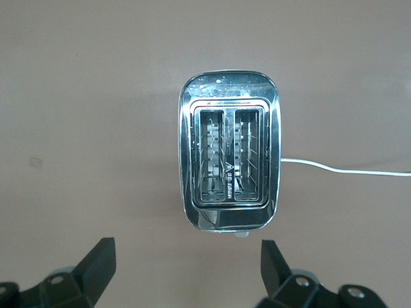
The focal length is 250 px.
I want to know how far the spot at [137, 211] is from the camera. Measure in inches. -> 22.8 inches
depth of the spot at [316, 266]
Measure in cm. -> 59.2 centimeters
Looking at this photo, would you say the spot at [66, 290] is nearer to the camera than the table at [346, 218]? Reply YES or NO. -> YES
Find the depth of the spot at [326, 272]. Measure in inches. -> 23.4 inches
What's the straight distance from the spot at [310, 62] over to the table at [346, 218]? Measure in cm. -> 36.4 centimeters
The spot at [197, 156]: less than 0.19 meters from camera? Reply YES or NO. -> NO
